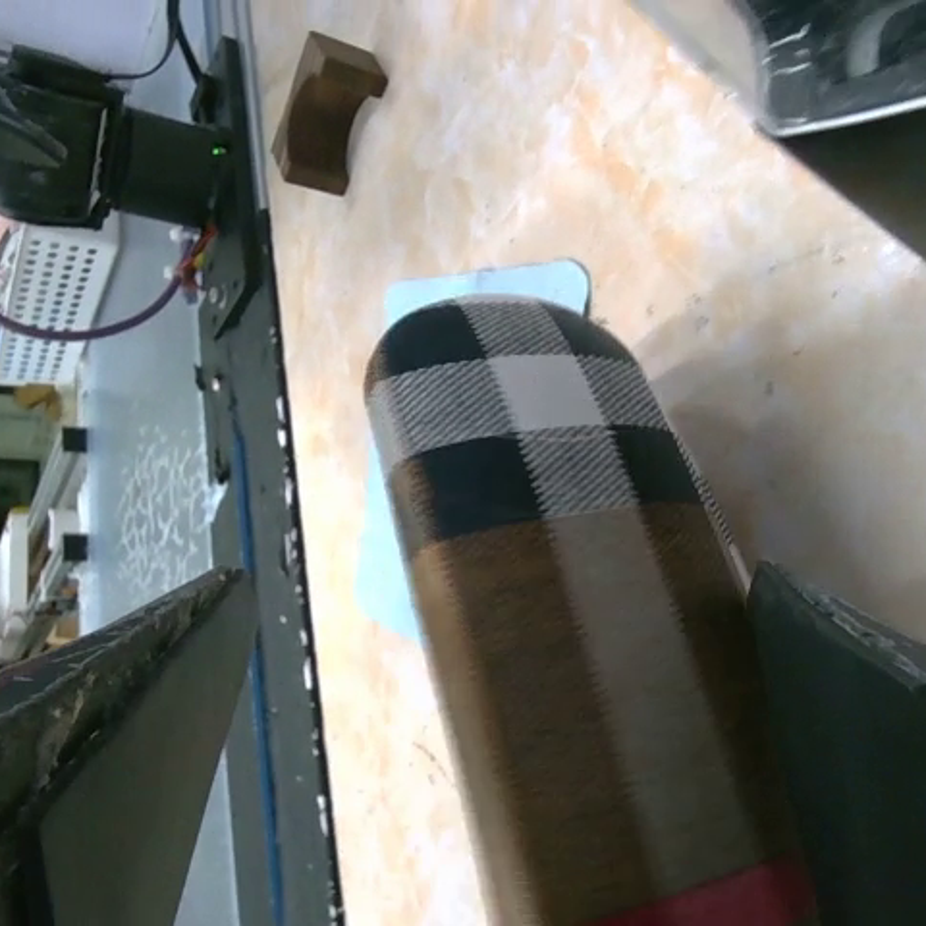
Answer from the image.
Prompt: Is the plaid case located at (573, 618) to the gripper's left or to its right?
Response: Right.

